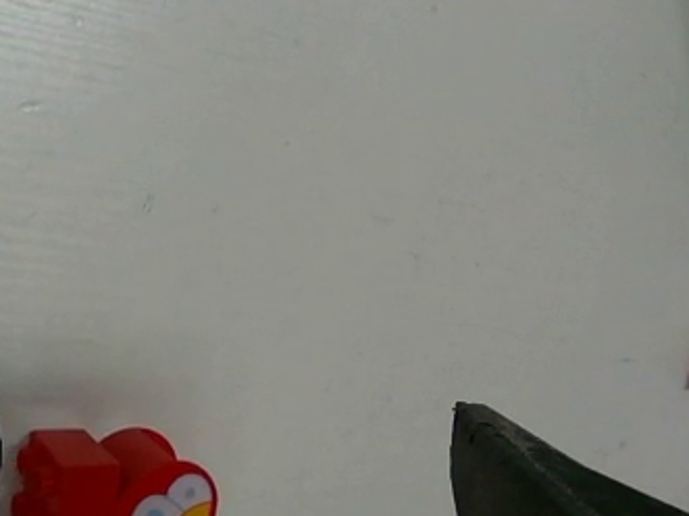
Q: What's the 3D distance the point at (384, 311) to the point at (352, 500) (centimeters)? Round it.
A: 9 centimeters
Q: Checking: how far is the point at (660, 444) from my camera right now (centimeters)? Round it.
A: 50 centimeters
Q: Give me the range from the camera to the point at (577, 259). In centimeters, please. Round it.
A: 42 centimeters
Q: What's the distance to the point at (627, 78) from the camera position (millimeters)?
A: 412 millimeters
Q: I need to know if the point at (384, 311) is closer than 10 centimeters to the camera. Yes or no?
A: no
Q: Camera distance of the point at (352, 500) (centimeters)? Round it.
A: 35 centimeters
